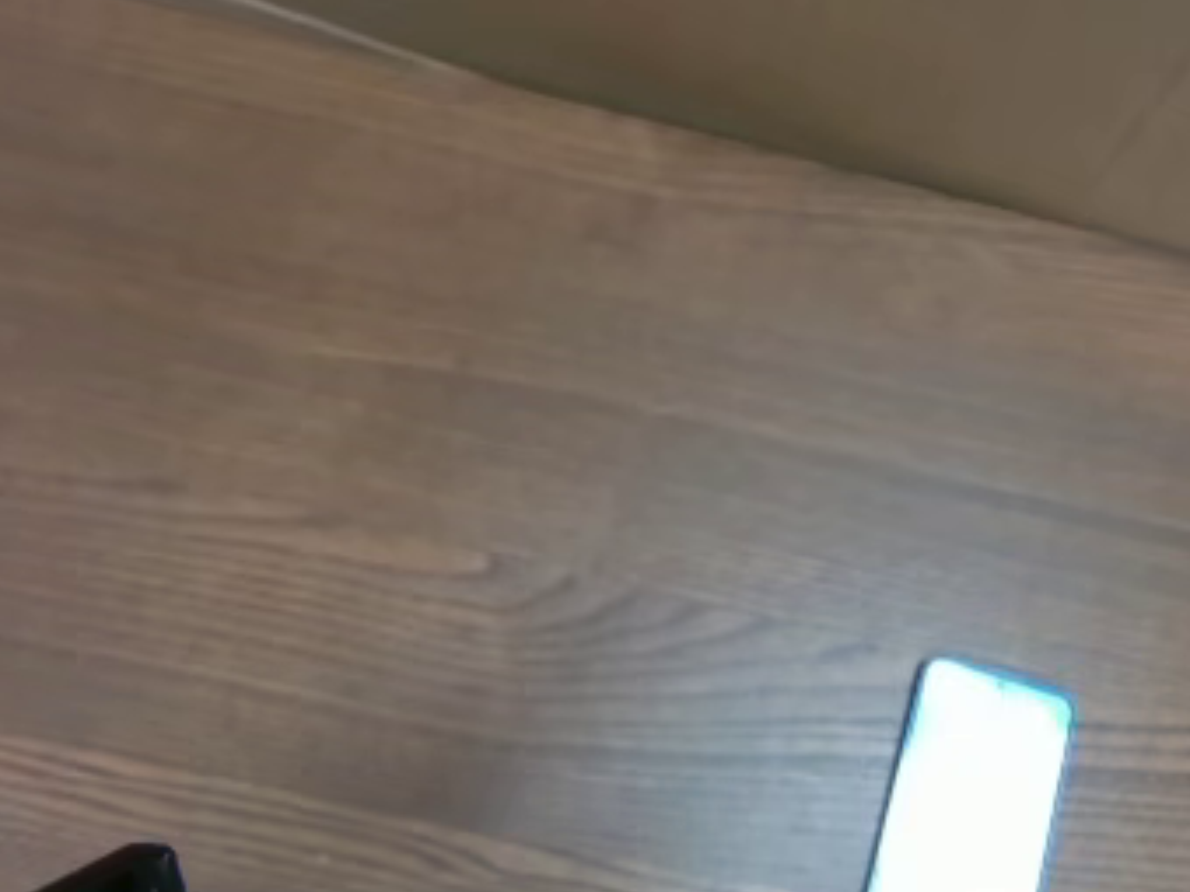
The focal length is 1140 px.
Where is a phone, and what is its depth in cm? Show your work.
Pixel: (953, 883)
Opposite edges: (881, 830), (1045, 867)
Size in the image = √((1045 - 881)² + (867 - 830)²) = 168 px
True size ≈ 7.6 cm
Distance from the camera = focal length · true size / size in the image = 1140 · 7.6 / 168 = 51.6 cm
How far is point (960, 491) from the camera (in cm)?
57.1
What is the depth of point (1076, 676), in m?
0.548
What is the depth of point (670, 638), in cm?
52.8
